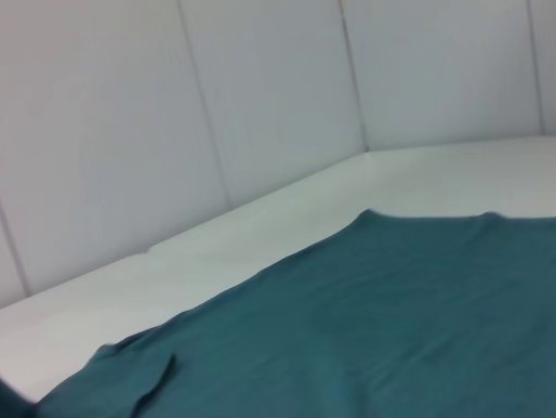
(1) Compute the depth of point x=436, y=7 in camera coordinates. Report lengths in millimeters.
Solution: 1239 millimeters
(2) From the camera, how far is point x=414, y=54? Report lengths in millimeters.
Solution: 1301 millimeters
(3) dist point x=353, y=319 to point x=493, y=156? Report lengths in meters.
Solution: 0.637 meters
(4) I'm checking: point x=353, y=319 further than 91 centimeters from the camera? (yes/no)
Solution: no
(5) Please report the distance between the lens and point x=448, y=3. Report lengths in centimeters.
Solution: 122.0 centimeters
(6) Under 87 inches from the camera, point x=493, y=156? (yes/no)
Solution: yes
